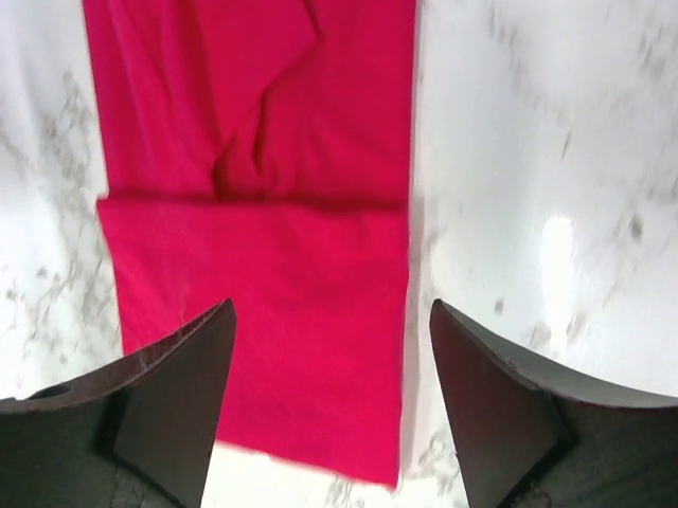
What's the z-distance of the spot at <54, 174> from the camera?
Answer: 14.2 in
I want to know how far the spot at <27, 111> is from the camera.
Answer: 14.0 in
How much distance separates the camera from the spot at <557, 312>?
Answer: 9.2 in
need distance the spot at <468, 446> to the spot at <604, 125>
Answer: 7.1 in
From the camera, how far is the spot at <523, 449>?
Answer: 3.0 in
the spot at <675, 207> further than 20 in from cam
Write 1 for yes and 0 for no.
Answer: 0
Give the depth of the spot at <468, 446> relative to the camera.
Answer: 4.3 in
